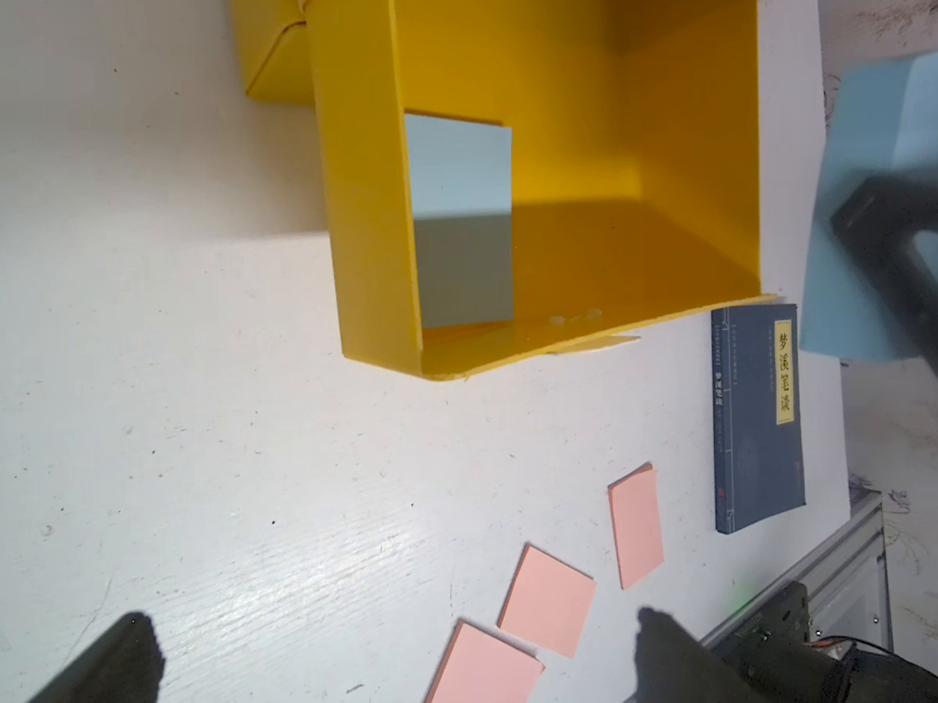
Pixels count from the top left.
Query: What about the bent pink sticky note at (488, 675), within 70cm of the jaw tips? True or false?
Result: True
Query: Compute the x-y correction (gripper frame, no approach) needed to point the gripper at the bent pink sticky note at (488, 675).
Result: Right by 4.9cm, down by 23.4cm
